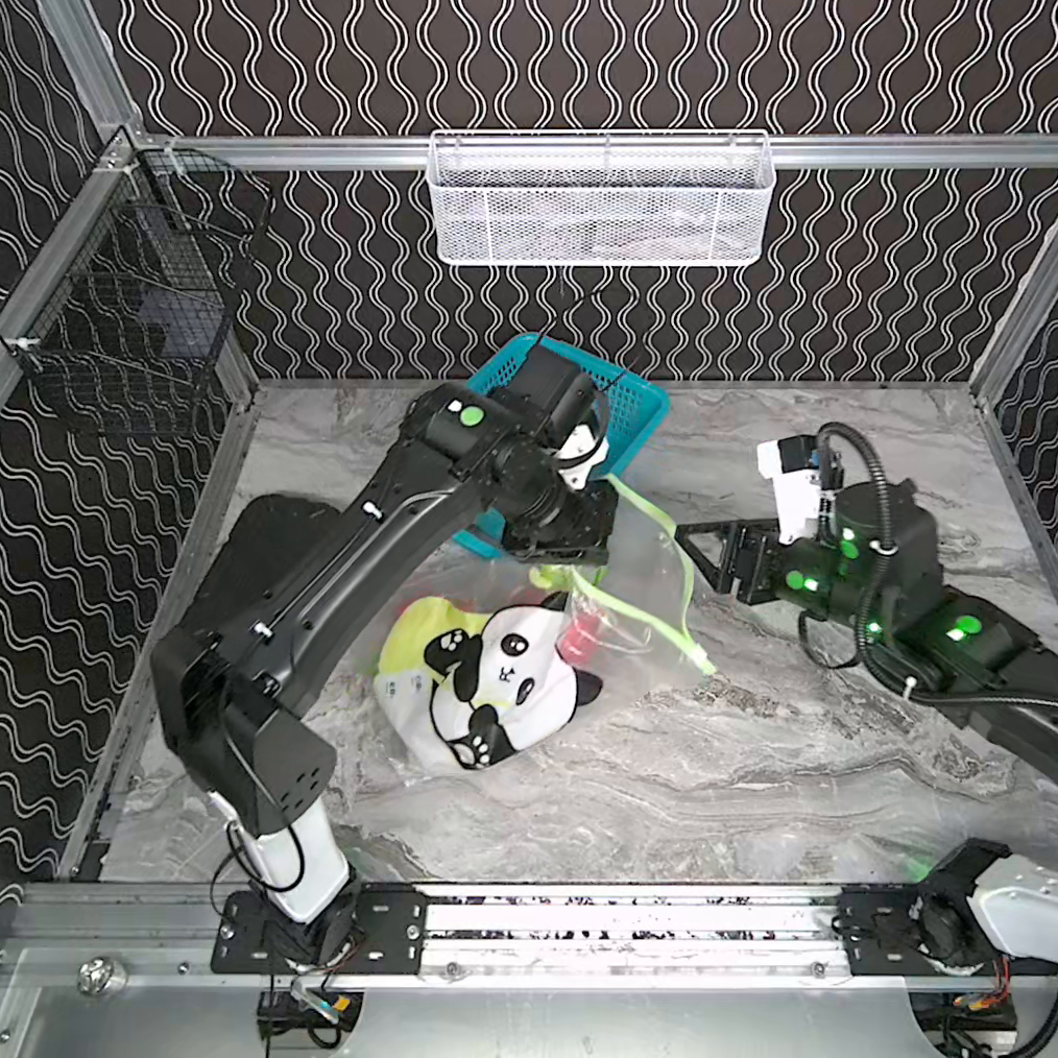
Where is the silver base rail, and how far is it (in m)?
(511, 971), 0.748 m
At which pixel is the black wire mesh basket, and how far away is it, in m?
(129, 314), 0.966 m
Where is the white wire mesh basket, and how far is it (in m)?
(525, 198), 1.042 m
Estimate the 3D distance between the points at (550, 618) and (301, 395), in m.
0.671
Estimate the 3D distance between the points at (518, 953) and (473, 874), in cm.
8.4
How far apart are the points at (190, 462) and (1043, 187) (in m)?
1.224
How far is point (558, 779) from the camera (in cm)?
86.0
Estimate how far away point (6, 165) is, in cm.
75.8
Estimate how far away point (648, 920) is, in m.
0.773
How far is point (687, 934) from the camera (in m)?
0.774
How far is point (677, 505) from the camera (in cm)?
108.8
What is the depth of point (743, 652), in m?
0.952
